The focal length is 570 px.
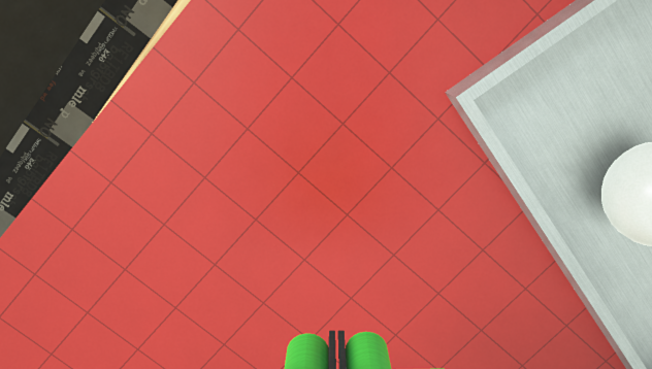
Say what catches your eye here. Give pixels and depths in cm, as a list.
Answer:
- tray [627,95]: 22.3 cm

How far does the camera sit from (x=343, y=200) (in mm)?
236

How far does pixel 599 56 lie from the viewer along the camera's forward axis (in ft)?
0.718

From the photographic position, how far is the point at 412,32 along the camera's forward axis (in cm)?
22.0

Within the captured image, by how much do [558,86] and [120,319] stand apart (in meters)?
0.206

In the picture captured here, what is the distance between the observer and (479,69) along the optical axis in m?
0.221

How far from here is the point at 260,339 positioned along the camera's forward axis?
252mm

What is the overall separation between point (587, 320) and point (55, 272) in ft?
0.760

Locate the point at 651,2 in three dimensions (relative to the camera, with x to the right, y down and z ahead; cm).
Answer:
(12.2, -6.9, 21.4)

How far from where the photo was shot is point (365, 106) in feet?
0.743

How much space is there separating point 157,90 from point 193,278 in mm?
80

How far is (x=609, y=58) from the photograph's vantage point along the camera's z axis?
0.719 ft

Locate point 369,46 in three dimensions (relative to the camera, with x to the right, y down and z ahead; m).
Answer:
(0.017, -0.053, 0.221)

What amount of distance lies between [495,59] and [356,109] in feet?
0.185

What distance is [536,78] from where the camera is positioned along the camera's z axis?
0.725 ft
